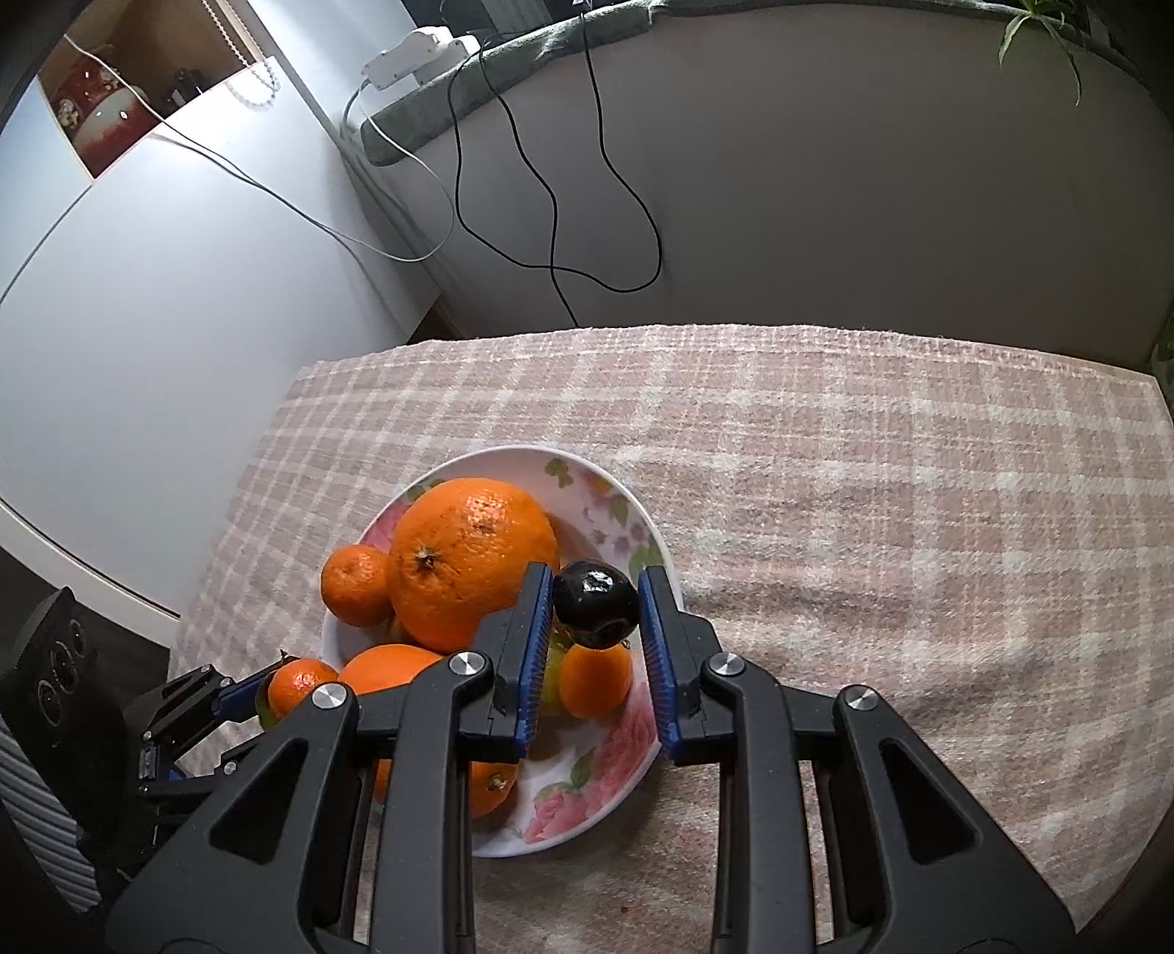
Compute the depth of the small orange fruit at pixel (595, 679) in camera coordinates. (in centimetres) 13 cm.
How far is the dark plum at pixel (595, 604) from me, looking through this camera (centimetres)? 11 cm.
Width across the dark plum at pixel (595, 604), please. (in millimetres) 21 mm.
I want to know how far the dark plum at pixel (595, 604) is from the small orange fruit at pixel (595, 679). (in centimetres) 4 cm.
